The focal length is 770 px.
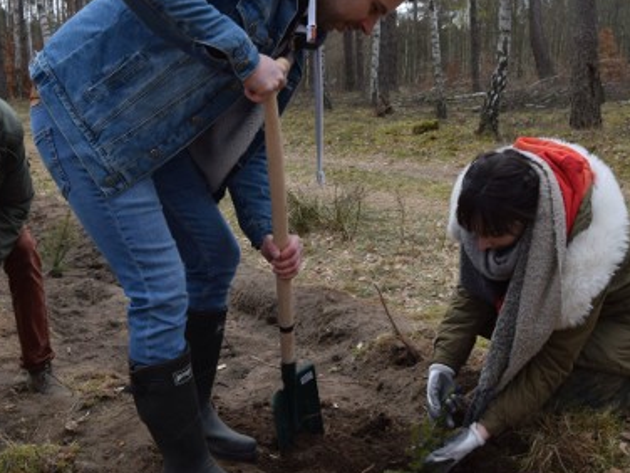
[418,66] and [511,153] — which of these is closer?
[511,153]

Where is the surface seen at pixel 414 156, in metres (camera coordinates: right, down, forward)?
(1.60, -1.29, 12.35)

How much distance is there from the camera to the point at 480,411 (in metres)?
2.73

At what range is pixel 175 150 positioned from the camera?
2274 mm

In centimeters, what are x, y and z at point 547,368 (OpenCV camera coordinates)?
(80, 46, 270)

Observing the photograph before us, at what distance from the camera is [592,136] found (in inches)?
454

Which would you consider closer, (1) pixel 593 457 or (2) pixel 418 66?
(1) pixel 593 457

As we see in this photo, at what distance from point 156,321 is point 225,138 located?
2.10ft

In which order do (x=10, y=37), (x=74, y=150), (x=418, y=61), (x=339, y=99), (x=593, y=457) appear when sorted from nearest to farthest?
(x=74, y=150), (x=593, y=457), (x=339, y=99), (x=10, y=37), (x=418, y=61)

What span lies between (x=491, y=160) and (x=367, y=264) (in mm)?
3324

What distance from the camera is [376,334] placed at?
4.18 m

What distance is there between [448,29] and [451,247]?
3908 cm

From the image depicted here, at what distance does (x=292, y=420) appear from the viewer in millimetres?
2985

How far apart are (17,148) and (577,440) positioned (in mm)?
2383

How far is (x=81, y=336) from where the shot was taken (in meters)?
4.65

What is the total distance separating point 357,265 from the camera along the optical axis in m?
5.76

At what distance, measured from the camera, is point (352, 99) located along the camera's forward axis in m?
22.5

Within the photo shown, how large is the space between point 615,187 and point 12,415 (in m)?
2.62

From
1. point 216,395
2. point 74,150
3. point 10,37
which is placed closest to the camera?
point 74,150

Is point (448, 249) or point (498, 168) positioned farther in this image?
point (448, 249)

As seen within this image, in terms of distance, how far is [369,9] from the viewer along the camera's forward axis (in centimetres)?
233

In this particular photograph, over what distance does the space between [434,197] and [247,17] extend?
6.65m

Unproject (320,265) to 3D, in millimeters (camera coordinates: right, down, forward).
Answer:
(43, 222, 5867)
